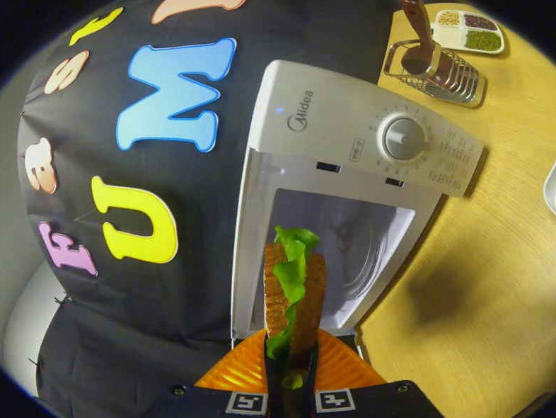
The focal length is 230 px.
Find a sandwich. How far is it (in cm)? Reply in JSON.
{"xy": [293, 264], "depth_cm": 12.0}
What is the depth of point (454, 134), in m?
0.146
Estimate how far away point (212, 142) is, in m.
0.479
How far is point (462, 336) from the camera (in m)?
0.183
